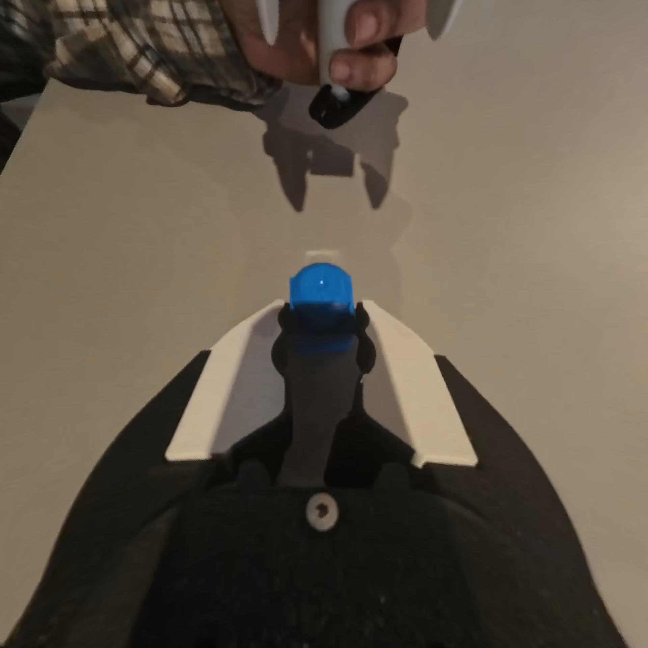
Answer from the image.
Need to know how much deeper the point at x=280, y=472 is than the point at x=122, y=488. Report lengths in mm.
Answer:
88 mm
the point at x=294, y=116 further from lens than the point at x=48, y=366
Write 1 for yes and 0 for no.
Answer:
1
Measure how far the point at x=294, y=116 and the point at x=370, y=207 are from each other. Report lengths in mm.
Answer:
108 mm
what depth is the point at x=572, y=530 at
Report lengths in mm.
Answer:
51 mm
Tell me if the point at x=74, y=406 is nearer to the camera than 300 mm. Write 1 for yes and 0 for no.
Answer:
1
